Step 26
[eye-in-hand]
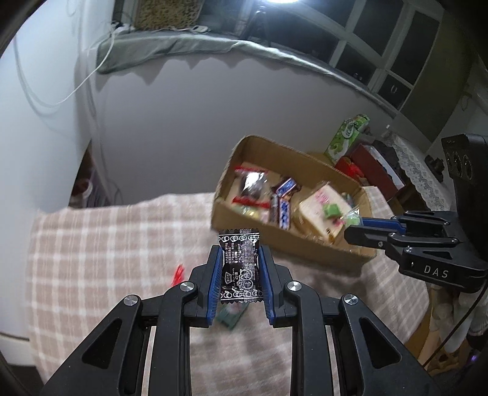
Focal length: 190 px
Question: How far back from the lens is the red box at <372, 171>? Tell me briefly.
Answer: About 74.4 centimeters from the camera.

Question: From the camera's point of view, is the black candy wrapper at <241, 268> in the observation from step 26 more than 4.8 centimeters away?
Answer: Yes.

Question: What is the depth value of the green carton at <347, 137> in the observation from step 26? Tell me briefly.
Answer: 79.7 centimeters from the camera.

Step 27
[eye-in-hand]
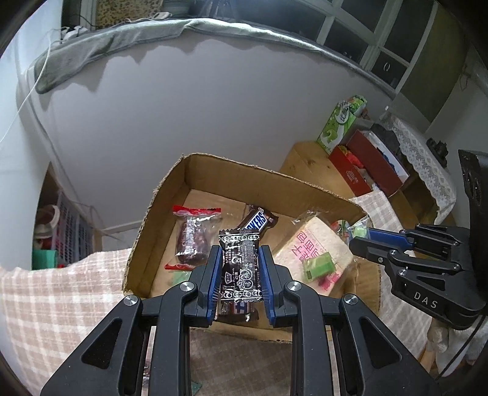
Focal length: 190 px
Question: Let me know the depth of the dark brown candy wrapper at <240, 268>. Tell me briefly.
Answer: 11.5 centimeters.

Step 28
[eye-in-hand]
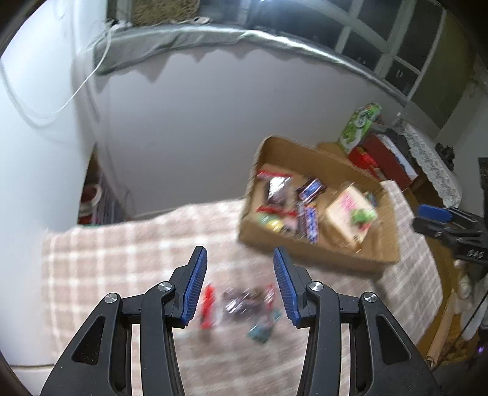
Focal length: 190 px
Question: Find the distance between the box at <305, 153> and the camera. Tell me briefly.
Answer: Roughly 29.9 centimeters.

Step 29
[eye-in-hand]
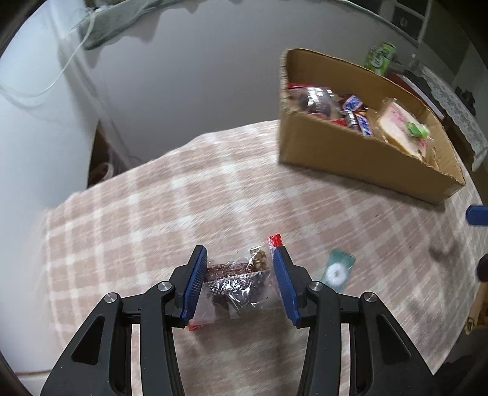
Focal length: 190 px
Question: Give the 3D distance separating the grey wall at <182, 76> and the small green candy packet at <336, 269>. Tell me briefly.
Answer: 58.7 centimeters or so.

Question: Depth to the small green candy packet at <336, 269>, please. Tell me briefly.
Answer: Looks like 12.9 centimeters.

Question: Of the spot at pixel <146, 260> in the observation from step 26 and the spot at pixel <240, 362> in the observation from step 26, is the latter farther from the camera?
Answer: No.

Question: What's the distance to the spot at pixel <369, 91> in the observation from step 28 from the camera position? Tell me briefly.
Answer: Approximately 62.1 centimeters.

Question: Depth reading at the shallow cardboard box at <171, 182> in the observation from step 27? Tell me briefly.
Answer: Approximately 19.2 centimeters.

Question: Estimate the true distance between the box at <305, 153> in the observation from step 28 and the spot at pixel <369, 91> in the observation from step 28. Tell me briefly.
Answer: I get 75.1 centimeters.

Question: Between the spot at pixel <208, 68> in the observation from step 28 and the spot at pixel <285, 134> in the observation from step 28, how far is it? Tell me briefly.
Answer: Close to 44.1 centimeters.

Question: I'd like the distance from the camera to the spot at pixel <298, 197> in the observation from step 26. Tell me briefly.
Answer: Somewhere near 33.8 centimeters.

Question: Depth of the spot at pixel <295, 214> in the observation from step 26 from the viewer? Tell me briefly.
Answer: It's roughly 27.7 centimeters from the lens.

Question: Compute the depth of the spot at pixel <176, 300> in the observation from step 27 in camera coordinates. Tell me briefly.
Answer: Around 6.8 centimeters.

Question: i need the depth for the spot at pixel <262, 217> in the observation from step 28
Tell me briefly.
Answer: It's about 26.3 centimeters away.

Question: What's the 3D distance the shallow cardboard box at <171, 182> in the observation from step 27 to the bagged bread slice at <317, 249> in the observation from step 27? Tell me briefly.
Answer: About 17.6 centimeters apart.

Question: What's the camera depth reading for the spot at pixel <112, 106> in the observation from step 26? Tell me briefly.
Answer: Close to 43.2 centimeters.

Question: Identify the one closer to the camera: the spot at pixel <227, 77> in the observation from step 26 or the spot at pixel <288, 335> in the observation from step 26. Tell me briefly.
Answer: The spot at pixel <288, 335> in the observation from step 26, by the look of it.

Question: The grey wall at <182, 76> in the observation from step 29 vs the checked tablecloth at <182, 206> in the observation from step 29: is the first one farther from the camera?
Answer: Yes.

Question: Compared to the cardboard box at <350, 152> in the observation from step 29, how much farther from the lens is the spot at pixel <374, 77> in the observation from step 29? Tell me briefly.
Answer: The spot at pixel <374, 77> in the observation from step 29 sits 4.6 centimeters further back.

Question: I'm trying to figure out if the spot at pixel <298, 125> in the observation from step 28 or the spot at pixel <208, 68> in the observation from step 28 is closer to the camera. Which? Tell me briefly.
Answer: The nearer one is the spot at pixel <208, 68> in the observation from step 28.

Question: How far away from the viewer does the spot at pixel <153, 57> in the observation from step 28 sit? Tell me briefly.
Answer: I'd say 34.3 centimeters.

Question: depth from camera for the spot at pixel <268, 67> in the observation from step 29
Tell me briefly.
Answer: The spot at pixel <268, 67> in the observation from step 29 sits about 50.8 centimeters away.

